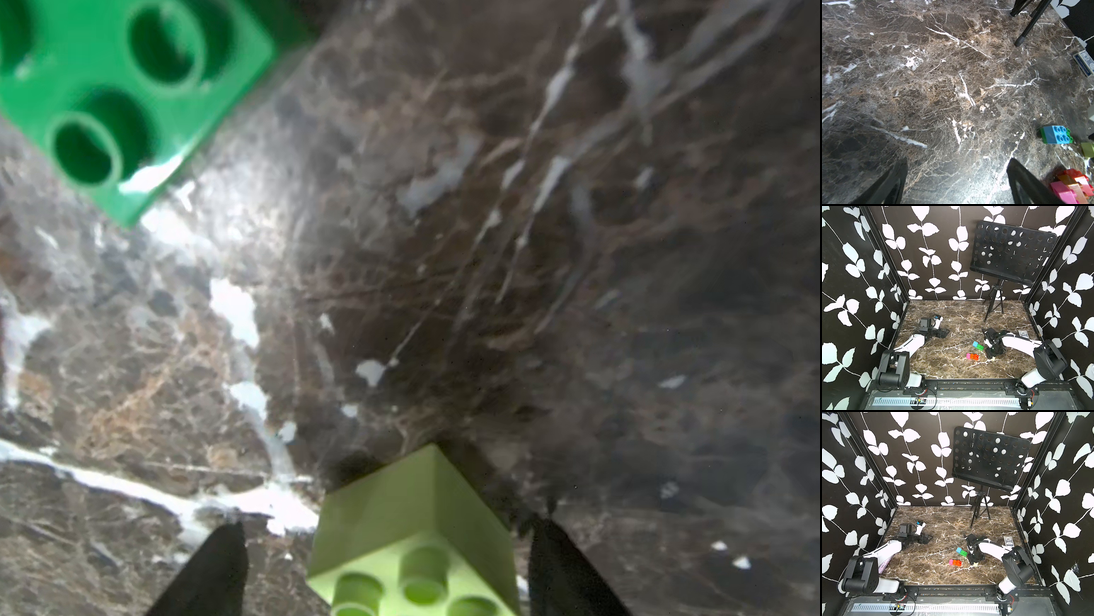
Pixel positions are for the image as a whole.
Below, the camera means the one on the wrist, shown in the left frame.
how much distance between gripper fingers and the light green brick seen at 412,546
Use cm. approx 1.1 cm
